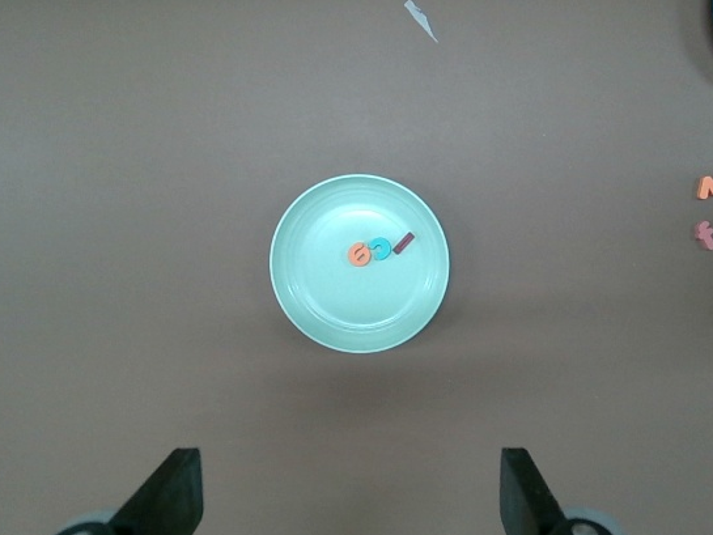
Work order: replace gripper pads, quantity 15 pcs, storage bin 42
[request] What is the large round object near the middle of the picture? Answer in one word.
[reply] Plate
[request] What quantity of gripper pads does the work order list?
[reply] The work order lists 15 pcs of gripper pads.
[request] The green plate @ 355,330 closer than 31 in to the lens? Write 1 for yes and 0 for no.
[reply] 1
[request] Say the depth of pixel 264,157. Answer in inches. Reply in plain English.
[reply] Roughly 22.7 in.
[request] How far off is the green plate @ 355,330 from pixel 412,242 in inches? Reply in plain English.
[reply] Close to 4.7 in.
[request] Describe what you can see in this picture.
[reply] A round, light green plate sits on a plain grayish-brown surface with three small pieces on it: one orange, one blue and one dark red. More small orange and pink pieces are at the right edge, and a pale scrap lies near the top. Two dark gripper fingers reach in from the bottom corners.
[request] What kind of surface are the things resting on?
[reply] They are on a plain, smooth, grayish-brown surface.
